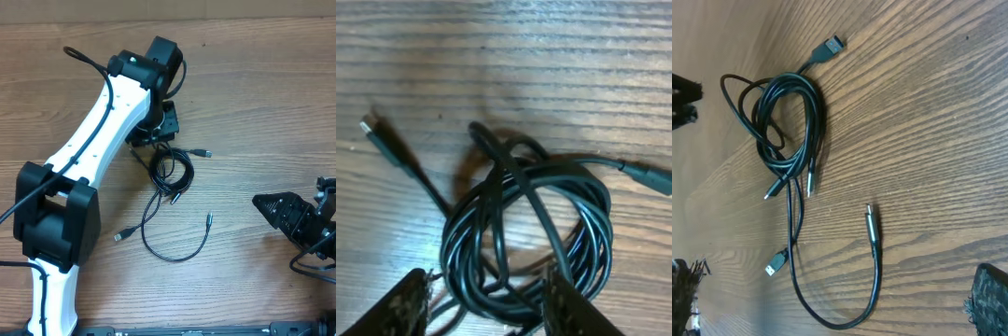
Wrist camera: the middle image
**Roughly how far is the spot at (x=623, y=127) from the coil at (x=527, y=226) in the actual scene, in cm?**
Around 8.0 cm.

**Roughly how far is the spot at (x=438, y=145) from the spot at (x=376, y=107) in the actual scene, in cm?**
Around 3.8 cm.

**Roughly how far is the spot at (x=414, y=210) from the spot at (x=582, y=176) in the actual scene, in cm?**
Around 9.8 cm.

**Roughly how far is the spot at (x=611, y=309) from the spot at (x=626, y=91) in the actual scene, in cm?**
Around 15.5 cm.

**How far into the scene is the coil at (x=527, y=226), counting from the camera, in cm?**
It's about 19.9 cm away.

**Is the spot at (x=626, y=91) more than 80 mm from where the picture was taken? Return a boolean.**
true

